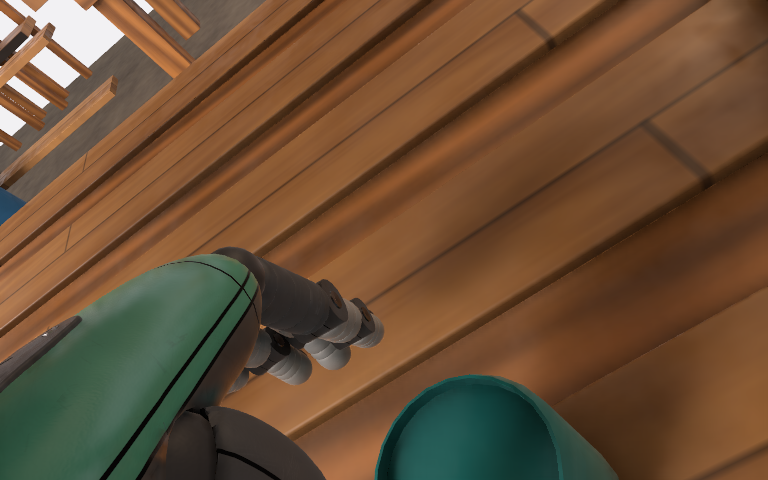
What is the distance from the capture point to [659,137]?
246 mm

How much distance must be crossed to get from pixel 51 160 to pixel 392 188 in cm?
399.9

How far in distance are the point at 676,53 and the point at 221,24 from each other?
3361 mm

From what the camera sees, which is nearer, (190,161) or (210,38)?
(190,161)

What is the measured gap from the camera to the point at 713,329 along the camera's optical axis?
0.635 feet

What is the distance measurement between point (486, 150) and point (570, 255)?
9.4cm

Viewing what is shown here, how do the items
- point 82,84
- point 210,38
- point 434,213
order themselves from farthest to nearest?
point 82,84 > point 210,38 > point 434,213

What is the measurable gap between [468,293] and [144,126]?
0.485 meters

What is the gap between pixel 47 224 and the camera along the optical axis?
628 mm

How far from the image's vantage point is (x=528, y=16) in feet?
1.124

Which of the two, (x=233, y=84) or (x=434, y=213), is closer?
(x=434, y=213)

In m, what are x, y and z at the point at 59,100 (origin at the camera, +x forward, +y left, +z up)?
(2.886, 1.655, 0.711)

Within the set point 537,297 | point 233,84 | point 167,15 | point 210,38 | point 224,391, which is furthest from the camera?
point 210,38

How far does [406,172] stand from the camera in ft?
1.115

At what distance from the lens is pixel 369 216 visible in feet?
1.106

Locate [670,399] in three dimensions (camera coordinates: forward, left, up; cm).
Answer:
(18.9, -9.6, -5.3)

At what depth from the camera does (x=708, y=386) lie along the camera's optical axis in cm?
18.5

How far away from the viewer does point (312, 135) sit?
40.8cm

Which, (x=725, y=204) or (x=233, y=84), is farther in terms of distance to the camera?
(x=233, y=84)

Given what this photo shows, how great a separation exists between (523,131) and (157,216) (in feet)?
1.112

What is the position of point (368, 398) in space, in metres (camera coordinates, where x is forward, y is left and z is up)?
(0.267, 0.007, -0.075)

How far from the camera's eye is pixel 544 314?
0.240 meters

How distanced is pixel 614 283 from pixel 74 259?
48.2cm
